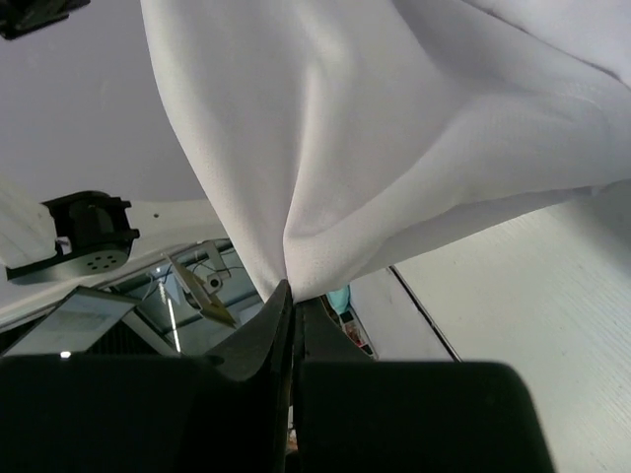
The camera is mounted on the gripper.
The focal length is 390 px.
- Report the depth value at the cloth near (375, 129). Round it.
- about 16 cm
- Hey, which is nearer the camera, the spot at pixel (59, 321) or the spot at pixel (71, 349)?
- the spot at pixel (59, 321)
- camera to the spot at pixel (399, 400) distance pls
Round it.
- about 3 cm
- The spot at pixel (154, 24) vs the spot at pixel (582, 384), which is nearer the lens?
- the spot at pixel (154, 24)
